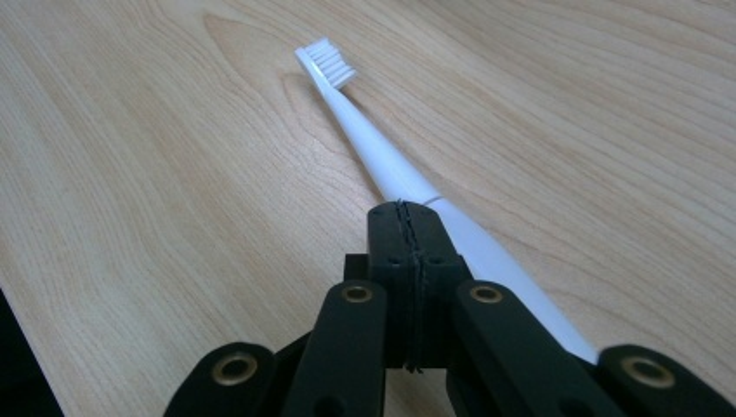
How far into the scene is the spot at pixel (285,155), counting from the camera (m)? From where the picture was taken, the spot at pixel (285,155) is about 0.142 m away.
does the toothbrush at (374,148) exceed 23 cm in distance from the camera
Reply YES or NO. NO
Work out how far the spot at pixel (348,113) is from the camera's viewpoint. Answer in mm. In this image, the depth of the spot at pixel (348,113) is roughly 140 mm.
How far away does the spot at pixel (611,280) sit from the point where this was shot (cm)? The z-distance from the camera to the spot at pixel (611,280) is 11.3 cm.
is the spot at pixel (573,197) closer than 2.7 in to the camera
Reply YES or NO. NO
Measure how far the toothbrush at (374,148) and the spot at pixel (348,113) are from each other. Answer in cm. A straight line from the toothbrush at (374,148) to the spot at pixel (348,113) would be 1.9 cm long.
